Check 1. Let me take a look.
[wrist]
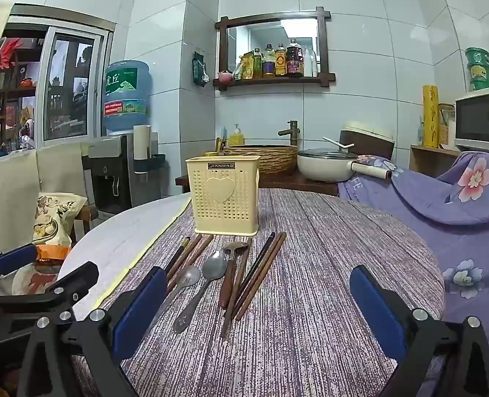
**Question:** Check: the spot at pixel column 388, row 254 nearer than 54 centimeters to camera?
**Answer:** Yes.

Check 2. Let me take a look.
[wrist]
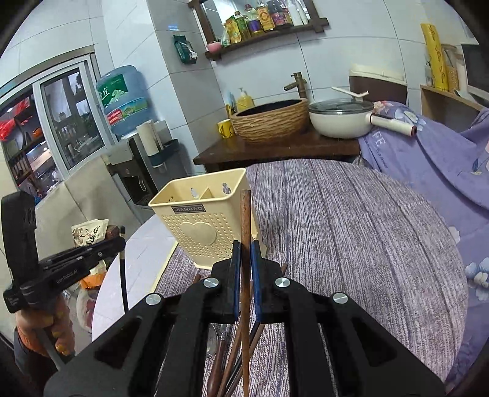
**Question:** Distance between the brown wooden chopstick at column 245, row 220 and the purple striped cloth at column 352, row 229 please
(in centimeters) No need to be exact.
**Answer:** Roughly 26 centimeters.

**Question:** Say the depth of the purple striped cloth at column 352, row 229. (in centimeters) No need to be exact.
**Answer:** Roughly 29 centimeters.

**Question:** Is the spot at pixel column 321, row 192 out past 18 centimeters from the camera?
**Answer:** Yes.

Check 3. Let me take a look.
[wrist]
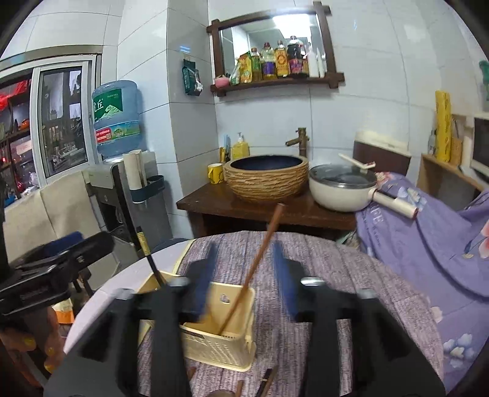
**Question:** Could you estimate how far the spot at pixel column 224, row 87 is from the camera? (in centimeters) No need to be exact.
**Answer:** Roughly 94 centimeters.

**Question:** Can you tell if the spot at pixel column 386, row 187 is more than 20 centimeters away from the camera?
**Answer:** Yes.

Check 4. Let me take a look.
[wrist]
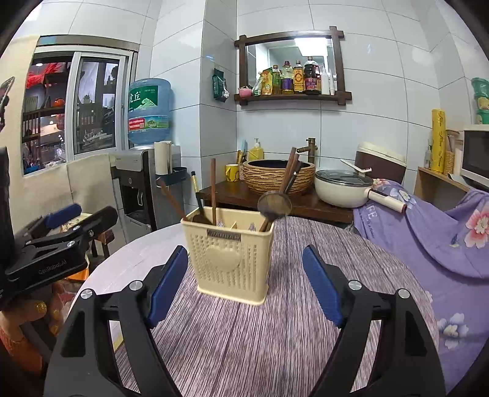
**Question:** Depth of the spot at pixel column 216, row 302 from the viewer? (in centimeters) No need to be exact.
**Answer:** Roughly 30 centimeters.

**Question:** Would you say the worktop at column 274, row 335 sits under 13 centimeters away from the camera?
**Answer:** No.

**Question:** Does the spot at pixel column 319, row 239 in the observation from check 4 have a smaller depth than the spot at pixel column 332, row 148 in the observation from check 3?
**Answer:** Yes.

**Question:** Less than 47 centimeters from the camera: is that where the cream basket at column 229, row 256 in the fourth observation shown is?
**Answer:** Yes.

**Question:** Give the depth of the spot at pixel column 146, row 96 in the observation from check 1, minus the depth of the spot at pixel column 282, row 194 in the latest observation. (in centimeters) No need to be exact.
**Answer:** 83 centimeters.

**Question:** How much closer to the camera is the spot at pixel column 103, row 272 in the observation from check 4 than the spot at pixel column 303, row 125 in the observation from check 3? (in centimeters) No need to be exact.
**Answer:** 61 centimeters.

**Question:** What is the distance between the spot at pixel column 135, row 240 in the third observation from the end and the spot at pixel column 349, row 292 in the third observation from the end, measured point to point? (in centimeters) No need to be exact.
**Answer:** Roughly 52 centimeters.

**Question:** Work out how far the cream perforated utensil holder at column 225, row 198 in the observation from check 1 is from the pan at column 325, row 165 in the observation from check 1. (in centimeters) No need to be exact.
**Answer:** Roughly 59 centimeters.

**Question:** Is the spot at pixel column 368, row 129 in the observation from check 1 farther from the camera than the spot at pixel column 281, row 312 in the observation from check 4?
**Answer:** Yes.

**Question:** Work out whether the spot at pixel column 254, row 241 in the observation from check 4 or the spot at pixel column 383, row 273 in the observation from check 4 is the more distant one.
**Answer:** The spot at pixel column 383, row 273 in the observation from check 4.

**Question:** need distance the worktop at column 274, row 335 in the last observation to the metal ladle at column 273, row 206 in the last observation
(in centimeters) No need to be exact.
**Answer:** Roughly 20 centimeters.

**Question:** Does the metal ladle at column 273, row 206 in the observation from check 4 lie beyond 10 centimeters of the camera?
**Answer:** Yes.

